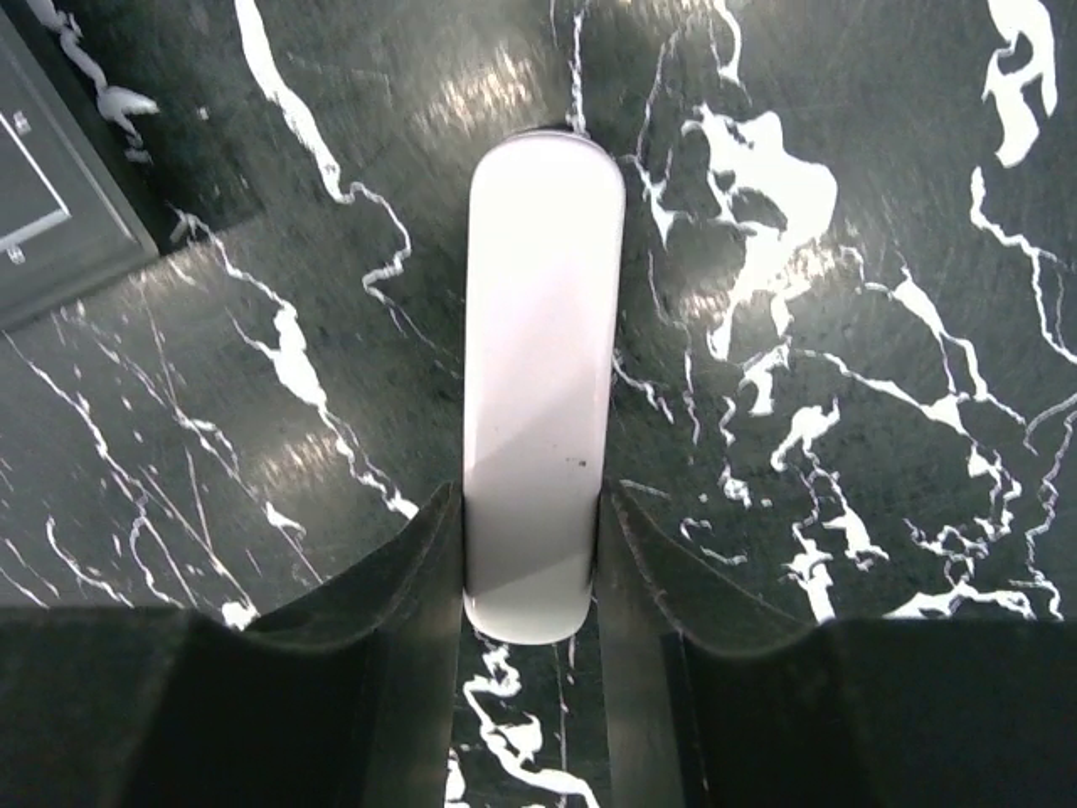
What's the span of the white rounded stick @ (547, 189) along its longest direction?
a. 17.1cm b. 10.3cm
b. 10.3cm
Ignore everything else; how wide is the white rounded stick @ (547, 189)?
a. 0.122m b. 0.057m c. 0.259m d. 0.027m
d. 0.027m
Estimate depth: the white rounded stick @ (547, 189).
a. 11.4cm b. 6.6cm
a. 11.4cm
